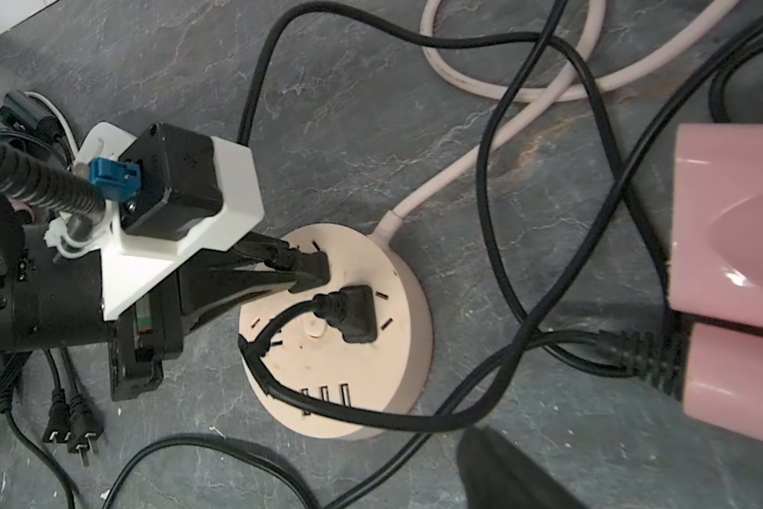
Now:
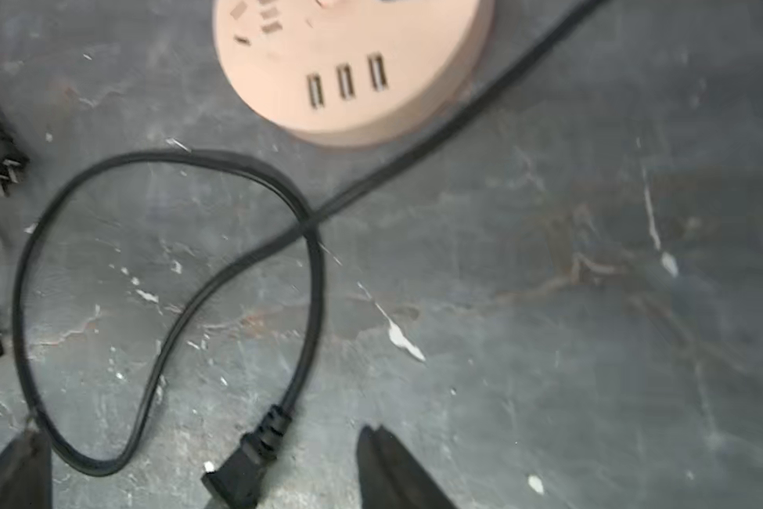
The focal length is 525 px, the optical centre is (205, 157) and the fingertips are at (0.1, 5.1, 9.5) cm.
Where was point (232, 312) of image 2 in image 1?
out of view
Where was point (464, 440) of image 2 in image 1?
out of view
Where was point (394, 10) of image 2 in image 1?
[355, 350]
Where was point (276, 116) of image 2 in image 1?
[284, 419]
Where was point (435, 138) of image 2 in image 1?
[400, 455]
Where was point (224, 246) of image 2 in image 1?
out of view
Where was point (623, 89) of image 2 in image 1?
[521, 429]
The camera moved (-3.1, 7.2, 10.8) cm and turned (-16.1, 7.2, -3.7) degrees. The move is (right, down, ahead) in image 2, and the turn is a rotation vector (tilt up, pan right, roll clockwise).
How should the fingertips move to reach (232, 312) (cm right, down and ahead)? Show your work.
In image 1: out of view, so can't triangulate
Estimated depth ~ 24.1 cm
Right of the camera ~ 1.2 cm
Down from the camera ~ 6.6 cm
From the fingertips = (right, down, depth) - fingertips = (1.2, 6.6, 24.1) - (0.1, 5.1, 9.5) = (1.1, 1.5, 14.6) cm
Between the fingers? no
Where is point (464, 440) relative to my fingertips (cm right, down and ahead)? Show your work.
In image 1: out of view, so can't triangulate
Estimated depth ~ 18.4 cm
Right of the camera ~ 9.1 cm
Down from the camera ~ 9.3 cm
From the fingertips = (right, down, depth) - fingertips = (9.1, 9.3, 18.4) - (0.1, 5.1, 9.5) = (9.0, 4.2, 8.9) cm
Between the fingers? no
